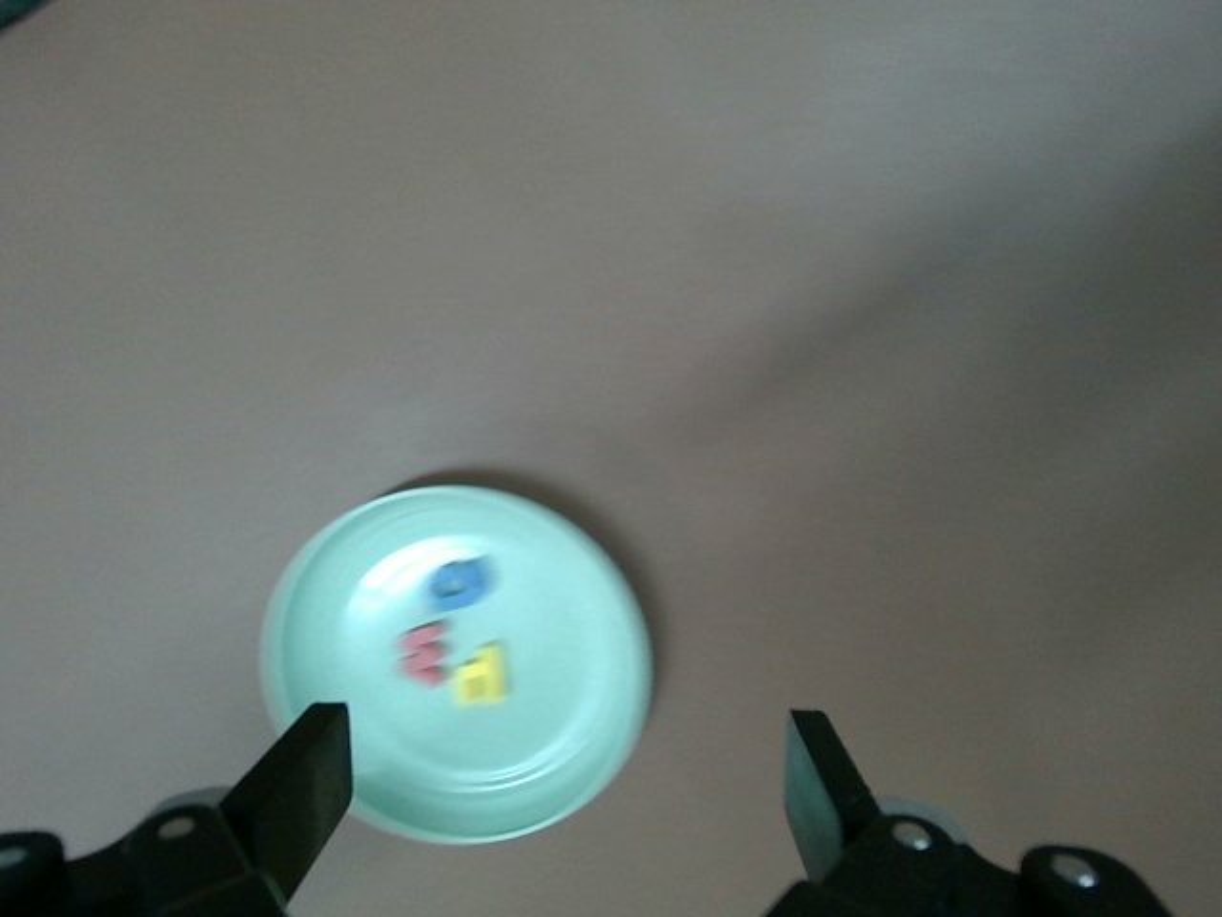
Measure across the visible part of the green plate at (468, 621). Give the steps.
Actual size: about 19.9 cm
Edges: (337, 522), (585, 801)
Size in pixels = sqrt((585 - 337)^2 + (801 - 522)^2) = 373 px
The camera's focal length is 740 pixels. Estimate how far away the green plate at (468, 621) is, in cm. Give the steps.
Depth = focal length * actual size / size in pixels = 740 * 19.9 / 373 = 39.5 cm
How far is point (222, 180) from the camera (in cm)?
37.6
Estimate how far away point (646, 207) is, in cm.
37.2
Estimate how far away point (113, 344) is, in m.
0.391
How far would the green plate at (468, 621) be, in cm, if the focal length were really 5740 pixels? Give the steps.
Depth = focal length * actual size / size in pixels = 5740 * 19.9 / 373 = 306.2 cm
